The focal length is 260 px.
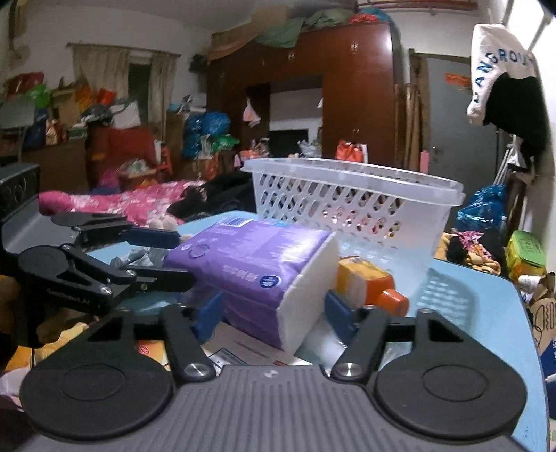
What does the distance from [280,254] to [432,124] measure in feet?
9.037

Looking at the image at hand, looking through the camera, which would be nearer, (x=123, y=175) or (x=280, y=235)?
(x=280, y=235)

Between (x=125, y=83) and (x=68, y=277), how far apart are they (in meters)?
3.974

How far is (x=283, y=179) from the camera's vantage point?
1.064 ft

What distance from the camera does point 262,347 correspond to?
167 millimetres

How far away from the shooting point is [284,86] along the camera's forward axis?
297.2 centimetres

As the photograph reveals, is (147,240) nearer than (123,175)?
Yes

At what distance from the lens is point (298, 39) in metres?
2.406

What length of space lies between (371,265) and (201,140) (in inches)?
132.97

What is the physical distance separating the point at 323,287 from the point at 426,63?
9.828 feet

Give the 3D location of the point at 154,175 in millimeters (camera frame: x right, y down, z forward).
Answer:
(-1517, -710, 2959)

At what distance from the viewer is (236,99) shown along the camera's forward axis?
3176 millimetres

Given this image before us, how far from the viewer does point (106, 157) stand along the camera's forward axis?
252.6cm

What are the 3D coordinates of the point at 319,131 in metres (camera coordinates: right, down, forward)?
(0.561, -1.279, 3.108)

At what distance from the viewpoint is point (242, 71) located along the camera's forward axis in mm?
2991

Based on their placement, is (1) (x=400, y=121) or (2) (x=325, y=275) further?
(1) (x=400, y=121)

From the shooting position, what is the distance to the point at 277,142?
324.3 cm

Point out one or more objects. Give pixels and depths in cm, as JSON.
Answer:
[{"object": "flat printed box", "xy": [243, 351], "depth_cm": 16.3}, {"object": "orange bottle", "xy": [368, 282], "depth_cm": 21.1}]
